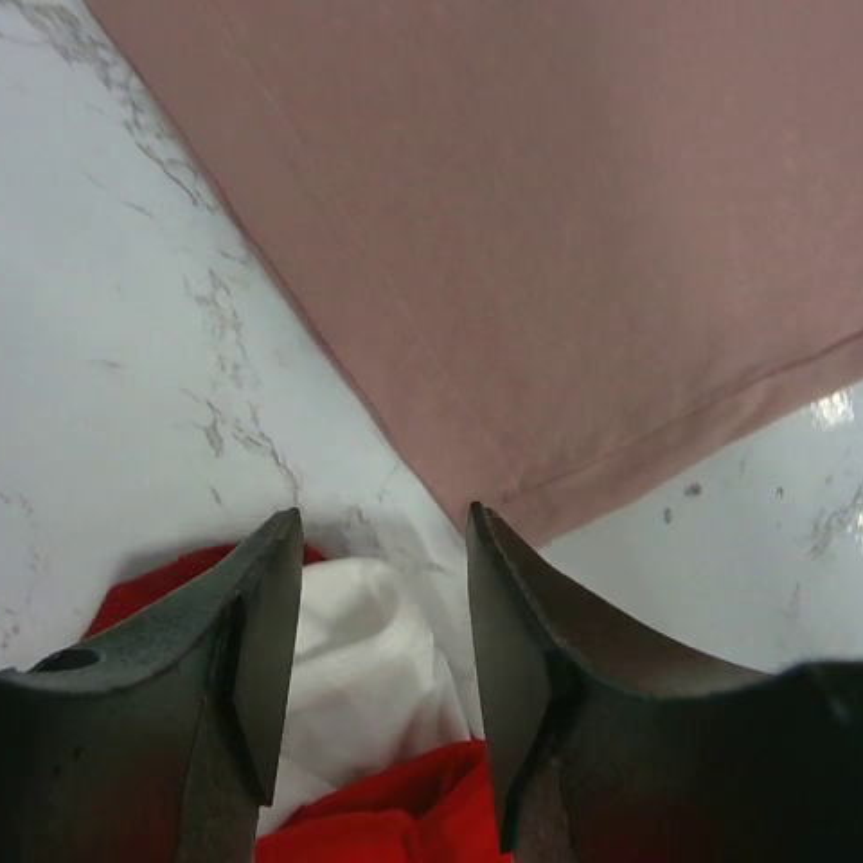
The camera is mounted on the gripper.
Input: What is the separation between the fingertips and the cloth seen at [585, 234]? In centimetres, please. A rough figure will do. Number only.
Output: 11
